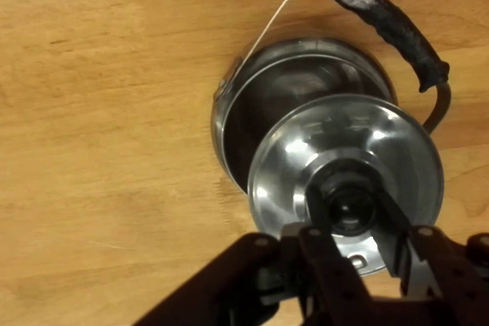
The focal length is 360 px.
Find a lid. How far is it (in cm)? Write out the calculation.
Position in the image: (347, 147)
Opposite edges: (262, 139), (437, 215)
Size in pixels = sqrt((437 - 262)^2 + (215 - 139)^2) = 191 px
Real size ≈ 9.6 cm
Depth = focal length * real size / size in pixels = 360 * 9.6 / 191 = 18.1 cm
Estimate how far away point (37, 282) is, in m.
0.335
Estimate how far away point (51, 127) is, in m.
0.265
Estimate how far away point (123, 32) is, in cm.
23.7
